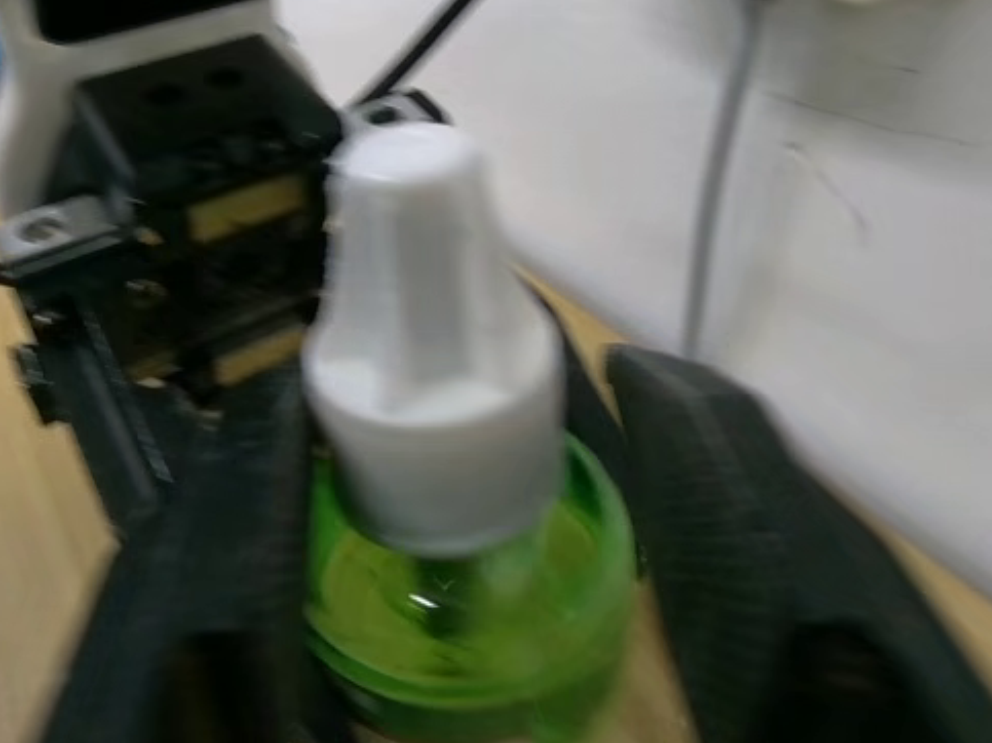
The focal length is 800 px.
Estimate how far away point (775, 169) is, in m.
0.238
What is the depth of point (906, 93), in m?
0.195
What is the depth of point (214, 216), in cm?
12.4
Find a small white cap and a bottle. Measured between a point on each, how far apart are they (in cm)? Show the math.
Small white cap: at (434, 362), depth ≈ 7.5 cm
Bottle: at (471, 604), depth ≈ 8.7 cm
Gap in the image plane ≈ 2.8 cm
Depth gap = 8.7 - 7.5 = 1.2 cm
Total distance = sqrt(gap in the image plane^2 + depth gap^2) = sqrt(2.8^2 + 1.2^2) = 3.0 cm
